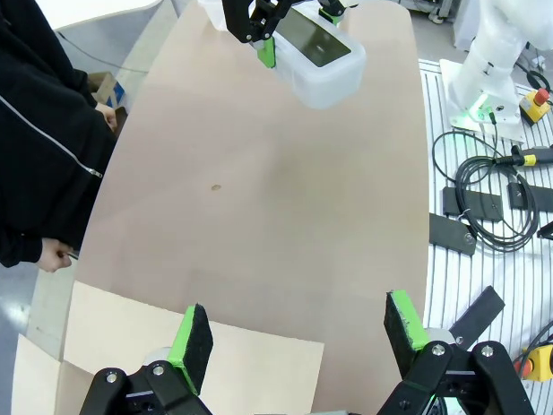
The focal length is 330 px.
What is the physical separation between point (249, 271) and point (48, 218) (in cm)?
43.2

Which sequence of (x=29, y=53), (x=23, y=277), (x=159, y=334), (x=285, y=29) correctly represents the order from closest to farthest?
1. (x=285, y=29)
2. (x=159, y=334)
3. (x=29, y=53)
4. (x=23, y=277)

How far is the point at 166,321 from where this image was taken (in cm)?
35.6

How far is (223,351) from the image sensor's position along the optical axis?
1.116 ft

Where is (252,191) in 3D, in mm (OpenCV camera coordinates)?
(-40, -27, 533)

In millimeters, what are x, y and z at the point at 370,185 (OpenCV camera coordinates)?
(154, -36, 516)

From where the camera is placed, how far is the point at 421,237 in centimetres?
47.8

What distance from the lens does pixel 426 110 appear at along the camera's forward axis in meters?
0.727

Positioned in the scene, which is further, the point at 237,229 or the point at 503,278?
the point at 503,278

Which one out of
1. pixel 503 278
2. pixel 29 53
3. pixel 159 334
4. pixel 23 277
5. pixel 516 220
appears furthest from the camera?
pixel 23 277

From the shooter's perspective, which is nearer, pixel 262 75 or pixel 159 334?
pixel 159 334

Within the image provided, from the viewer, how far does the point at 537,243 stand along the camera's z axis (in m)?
0.580

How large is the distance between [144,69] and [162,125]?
1.661 meters

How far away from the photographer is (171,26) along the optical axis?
2080 mm

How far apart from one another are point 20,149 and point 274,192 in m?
0.469

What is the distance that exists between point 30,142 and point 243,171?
40.5 centimetres

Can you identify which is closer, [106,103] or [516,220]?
[516,220]

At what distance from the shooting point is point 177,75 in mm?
651

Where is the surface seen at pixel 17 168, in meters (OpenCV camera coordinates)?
(-0.466, -0.072, 0.447)

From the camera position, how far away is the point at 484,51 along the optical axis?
0.525 m

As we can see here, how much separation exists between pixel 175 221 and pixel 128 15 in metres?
2.335

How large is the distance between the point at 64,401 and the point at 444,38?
2502mm

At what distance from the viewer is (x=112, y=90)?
176.3 cm
